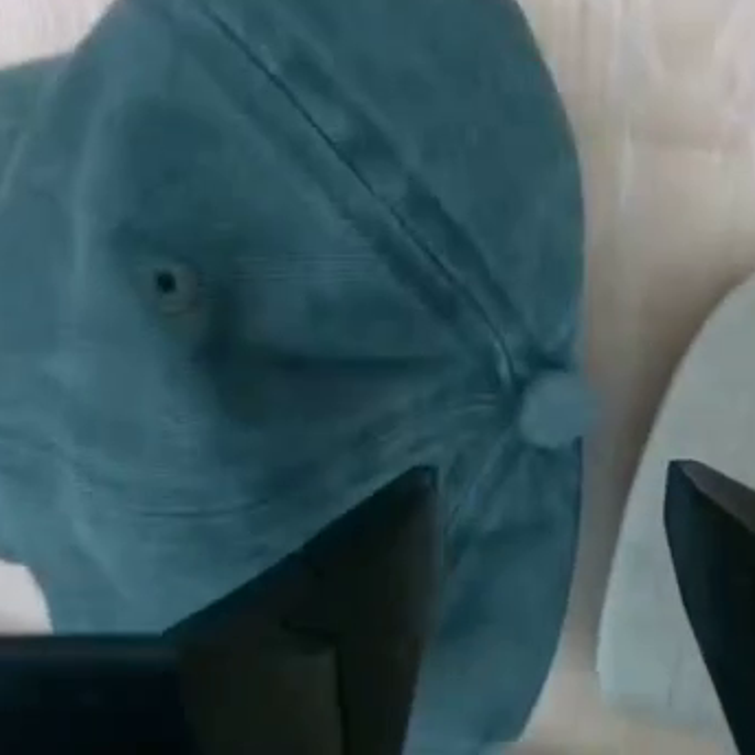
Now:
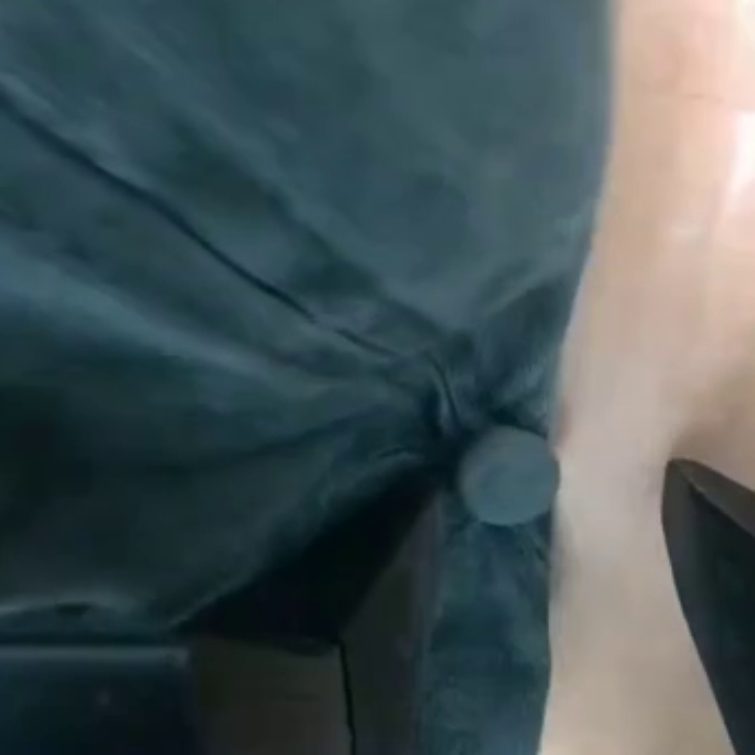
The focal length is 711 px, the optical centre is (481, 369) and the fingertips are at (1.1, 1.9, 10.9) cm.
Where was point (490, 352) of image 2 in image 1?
[531, 314]
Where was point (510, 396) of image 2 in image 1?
[551, 346]
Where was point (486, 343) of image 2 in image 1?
[527, 307]
